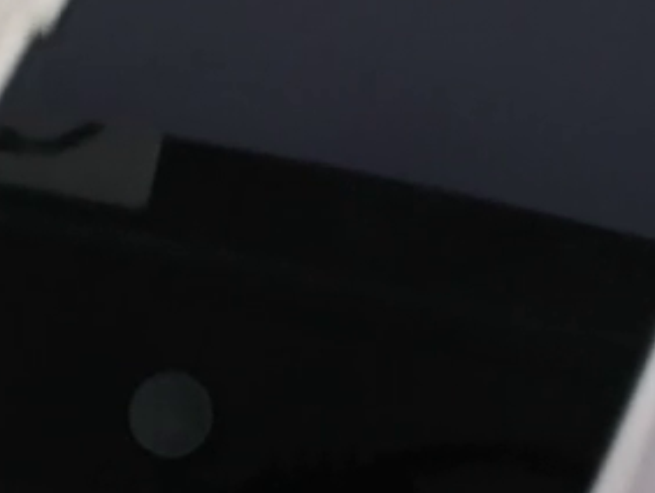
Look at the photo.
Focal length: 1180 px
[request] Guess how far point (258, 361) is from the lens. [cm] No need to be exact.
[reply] approx. 12 cm
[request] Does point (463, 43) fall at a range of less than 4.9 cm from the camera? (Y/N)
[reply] N
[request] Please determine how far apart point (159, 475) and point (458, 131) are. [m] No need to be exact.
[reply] approx. 0.05 m
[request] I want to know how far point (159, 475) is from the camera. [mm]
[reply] approx. 113 mm
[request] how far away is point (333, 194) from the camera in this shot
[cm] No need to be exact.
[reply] approx. 12 cm
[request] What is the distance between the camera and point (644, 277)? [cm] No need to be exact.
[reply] approx. 12 cm
